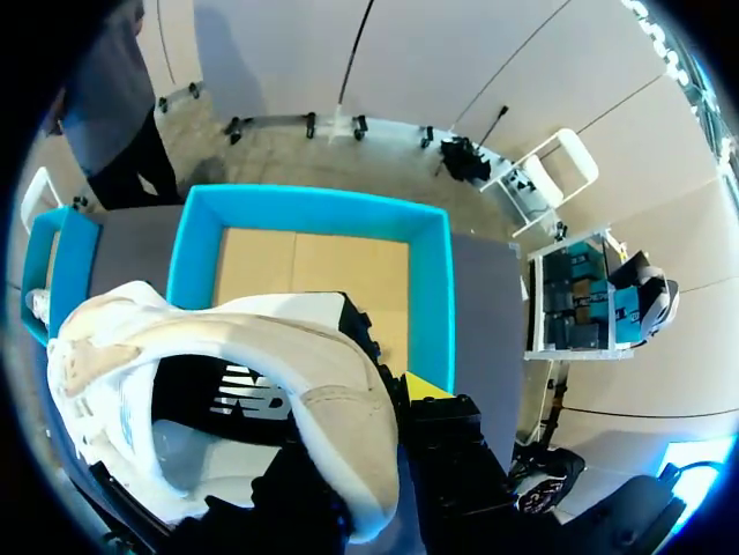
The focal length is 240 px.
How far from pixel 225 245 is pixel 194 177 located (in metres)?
1.24

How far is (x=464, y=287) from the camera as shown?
19.65 inches

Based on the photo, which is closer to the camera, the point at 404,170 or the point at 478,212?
the point at 404,170

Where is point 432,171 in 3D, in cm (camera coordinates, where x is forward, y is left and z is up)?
(152.9, -32.1, 77.4)

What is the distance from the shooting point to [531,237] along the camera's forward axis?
1.75 meters

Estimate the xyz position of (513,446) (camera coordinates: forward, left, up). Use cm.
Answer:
(47.1, -33.7, -43.0)

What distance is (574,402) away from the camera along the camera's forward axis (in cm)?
131.4

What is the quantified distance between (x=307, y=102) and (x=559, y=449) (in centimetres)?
256.9

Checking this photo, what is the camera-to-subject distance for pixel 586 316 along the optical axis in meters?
1.11

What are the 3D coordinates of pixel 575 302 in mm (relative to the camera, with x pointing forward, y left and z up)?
(1217, -1224, -117)

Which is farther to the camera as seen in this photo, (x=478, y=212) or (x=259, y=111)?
(x=478, y=212)

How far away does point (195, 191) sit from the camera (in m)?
0.24

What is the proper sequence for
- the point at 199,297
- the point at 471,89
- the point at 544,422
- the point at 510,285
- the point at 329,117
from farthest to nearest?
the point at 544,422
the point at 329,117
the point at 471,89
the point at 510,285
the point at 199,297

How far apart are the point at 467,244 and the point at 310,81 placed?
49.46 inches

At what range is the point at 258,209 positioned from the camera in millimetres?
314

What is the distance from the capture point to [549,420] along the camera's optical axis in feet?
4.76

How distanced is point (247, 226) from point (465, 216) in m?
1.45

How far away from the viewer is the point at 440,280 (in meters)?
0.34

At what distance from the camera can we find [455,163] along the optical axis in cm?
153.4

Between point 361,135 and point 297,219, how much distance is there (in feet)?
4.36

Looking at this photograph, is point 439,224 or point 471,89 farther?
point 471,89

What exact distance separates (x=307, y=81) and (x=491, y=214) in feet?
4.97

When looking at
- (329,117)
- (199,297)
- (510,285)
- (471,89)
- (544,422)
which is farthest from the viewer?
(544,422)
